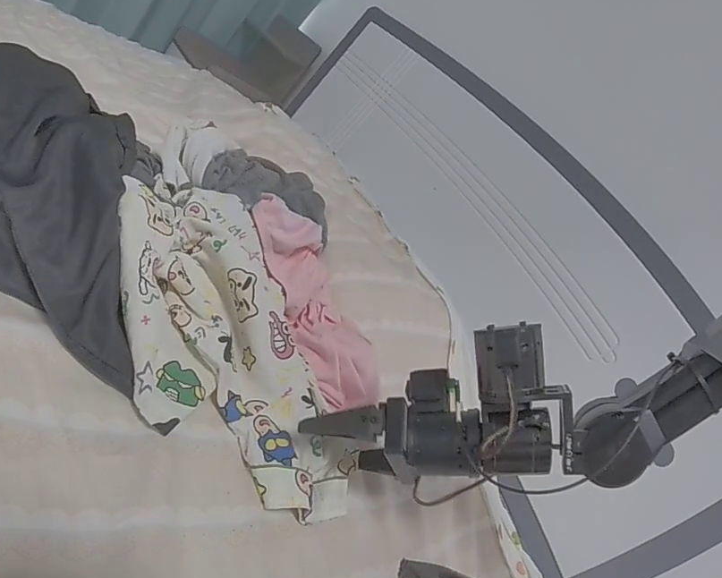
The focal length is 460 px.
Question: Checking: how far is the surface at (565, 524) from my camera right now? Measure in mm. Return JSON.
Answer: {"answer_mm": 755}

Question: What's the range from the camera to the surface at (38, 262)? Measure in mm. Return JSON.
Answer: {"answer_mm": 293}

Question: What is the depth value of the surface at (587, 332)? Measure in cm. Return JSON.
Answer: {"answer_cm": 83.5}

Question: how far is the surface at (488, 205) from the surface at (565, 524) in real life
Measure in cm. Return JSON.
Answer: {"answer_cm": 61.8}

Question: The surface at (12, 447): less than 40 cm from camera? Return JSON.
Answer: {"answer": true}

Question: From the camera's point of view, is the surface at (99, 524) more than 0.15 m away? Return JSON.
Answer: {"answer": true}

